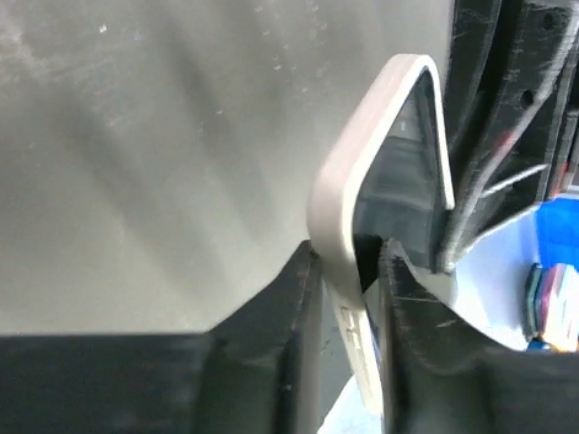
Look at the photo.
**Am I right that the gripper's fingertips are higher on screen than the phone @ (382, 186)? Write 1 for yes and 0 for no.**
0

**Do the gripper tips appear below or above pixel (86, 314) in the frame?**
above

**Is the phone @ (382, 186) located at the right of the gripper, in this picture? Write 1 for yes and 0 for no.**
1

